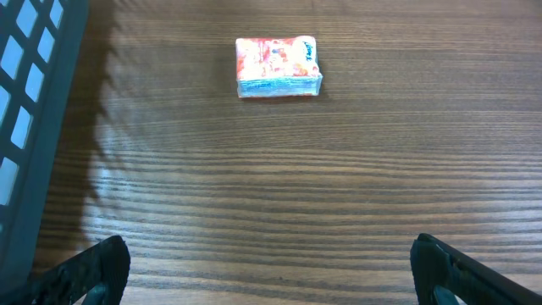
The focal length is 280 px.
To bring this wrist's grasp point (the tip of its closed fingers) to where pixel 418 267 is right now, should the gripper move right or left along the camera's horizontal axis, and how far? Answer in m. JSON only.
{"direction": "right", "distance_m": 0.049}

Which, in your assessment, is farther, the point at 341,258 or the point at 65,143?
the point at 65,143

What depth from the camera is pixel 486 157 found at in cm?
24.0

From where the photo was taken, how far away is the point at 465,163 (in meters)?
0.236

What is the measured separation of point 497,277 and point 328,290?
13.9cm

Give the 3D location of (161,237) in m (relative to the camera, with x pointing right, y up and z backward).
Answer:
(-0.082, -0.062, -0.201)

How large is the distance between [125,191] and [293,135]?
0.144m

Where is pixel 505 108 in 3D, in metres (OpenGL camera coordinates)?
(0.226, 0.043, -0.264)

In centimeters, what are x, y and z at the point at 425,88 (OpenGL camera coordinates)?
(15.2, 6.4, -27.1)

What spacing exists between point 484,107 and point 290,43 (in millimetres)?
198

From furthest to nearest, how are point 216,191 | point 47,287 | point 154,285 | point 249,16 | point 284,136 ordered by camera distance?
point 249,16
point 284,136
point 216,191
point 154,285
point 47,287

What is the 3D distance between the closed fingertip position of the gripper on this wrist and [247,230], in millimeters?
114

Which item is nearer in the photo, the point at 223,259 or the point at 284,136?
the point at 223,259

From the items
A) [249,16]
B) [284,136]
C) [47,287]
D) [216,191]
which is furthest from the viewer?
[249,16]

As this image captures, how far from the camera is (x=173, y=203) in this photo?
0.695 feet

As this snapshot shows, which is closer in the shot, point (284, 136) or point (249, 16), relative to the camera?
point (284, 136)

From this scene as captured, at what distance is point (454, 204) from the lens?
220 millimetres

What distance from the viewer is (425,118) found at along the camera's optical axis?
0.838ft

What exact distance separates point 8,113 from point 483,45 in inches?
16.92

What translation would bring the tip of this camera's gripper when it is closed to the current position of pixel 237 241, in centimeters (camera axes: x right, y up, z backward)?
(-2.5, -3.1, -10.6)

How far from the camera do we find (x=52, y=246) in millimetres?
195

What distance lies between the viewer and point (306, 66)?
0.775ft

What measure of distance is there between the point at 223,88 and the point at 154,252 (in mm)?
153

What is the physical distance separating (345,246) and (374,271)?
0.084 ft

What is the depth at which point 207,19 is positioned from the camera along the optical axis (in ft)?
0.993

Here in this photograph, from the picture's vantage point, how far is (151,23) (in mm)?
297

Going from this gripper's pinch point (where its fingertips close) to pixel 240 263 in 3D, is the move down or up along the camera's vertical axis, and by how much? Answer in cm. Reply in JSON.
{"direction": "down", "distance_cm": 4.5}
